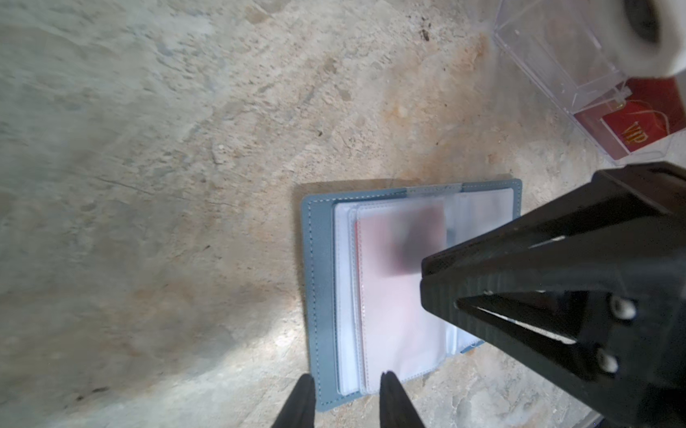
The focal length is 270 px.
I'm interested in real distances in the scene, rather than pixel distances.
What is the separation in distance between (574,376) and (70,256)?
0.18 m

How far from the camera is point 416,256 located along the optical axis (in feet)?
0.47

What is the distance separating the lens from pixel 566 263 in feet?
0.27

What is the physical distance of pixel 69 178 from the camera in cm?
9.2

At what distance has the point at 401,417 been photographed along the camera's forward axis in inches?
2.64

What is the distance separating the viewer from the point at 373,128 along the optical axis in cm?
14.2

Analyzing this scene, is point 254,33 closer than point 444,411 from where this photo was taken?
Yes

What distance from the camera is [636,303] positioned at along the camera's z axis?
0.08m

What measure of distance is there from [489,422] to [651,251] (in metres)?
0.20

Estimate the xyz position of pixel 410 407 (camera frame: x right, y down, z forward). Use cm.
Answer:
(1.9, 5.0, 7.1)

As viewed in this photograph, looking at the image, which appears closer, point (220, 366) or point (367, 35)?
point (220, 366)

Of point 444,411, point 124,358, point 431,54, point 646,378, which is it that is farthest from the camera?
point 444,411

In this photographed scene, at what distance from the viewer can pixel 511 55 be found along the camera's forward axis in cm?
18.3

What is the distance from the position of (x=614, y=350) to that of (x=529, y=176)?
0.471 feet

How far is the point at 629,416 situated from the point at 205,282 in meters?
0.16

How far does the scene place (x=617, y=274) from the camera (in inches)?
2.98

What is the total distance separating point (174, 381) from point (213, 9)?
0.14m

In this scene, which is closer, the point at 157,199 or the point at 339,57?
the point at 157,199

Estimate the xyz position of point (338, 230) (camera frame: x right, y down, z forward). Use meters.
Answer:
(-0.002, 0.008, 0.126)

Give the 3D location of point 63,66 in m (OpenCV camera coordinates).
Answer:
(-0.089, -0.044, 0.091)

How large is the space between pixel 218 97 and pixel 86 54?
40mm

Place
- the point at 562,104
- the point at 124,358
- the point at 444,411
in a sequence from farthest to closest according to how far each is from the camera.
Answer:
the point at 562,104, the point at 444,411, the point at 124,358

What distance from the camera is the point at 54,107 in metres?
0.09
